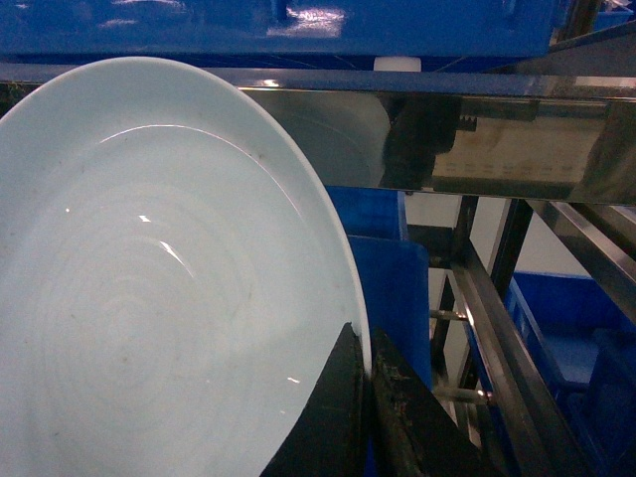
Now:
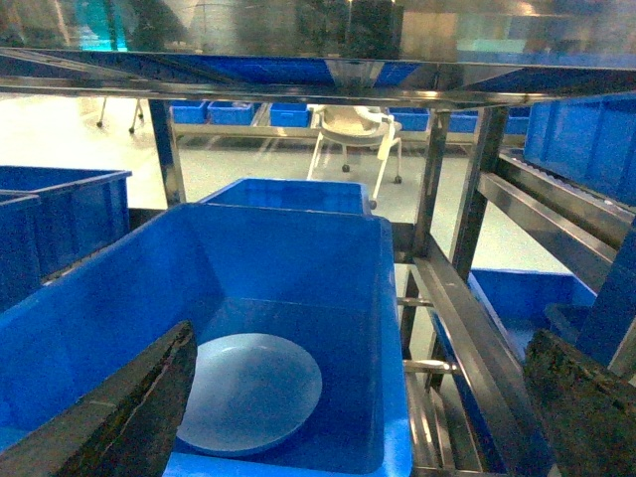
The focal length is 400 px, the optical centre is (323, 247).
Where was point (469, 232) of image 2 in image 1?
[513, 237]
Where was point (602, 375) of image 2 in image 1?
on the gripper
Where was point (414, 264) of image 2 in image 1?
[451, 270]
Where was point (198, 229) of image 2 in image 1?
hidden
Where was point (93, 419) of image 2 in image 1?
on the gripper
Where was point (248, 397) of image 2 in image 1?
hidden
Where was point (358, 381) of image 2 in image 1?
hidden
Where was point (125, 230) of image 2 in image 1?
hidden
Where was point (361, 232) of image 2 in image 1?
[395, 258]
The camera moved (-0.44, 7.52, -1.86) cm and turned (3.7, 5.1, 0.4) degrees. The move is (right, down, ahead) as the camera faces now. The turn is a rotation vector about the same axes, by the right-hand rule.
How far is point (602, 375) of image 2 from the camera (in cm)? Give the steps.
Same point in image 1: it moves with the camera, so can't triangulate
Depth ≈ 8.0 cm
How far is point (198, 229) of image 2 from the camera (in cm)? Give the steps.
Same point in image 1: hidden, so can't triangulate
Depth ≈ 62.2 cm
